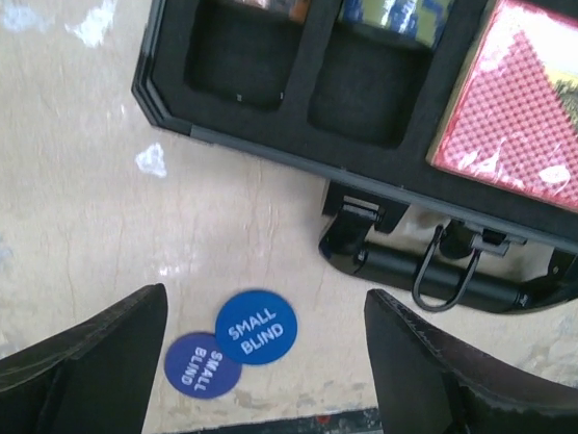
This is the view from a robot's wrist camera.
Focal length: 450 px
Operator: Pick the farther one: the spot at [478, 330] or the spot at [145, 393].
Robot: the spot at [478, 330]
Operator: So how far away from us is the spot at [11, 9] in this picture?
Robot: approximately 0.213 meters
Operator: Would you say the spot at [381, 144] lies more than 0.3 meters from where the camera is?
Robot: no
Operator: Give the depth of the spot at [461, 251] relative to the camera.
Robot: approximately 0.228 meters
